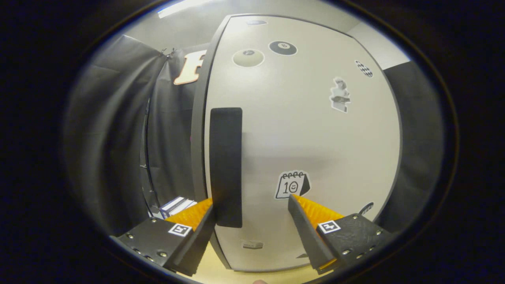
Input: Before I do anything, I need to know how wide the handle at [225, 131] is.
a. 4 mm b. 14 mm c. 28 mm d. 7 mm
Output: c
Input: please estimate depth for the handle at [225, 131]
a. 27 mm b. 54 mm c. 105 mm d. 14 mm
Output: c
